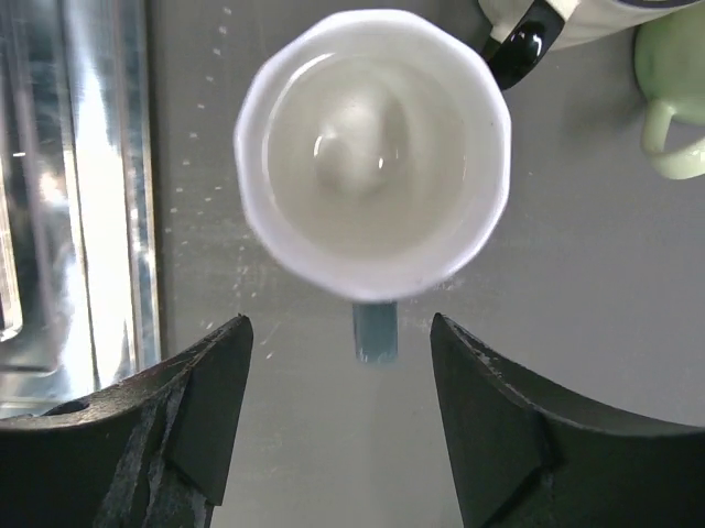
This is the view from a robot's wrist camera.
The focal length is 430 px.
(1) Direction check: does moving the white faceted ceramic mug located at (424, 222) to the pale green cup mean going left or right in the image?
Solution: right
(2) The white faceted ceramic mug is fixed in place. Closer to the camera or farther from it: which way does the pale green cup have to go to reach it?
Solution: closer
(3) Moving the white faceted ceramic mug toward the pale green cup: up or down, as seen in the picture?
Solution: up
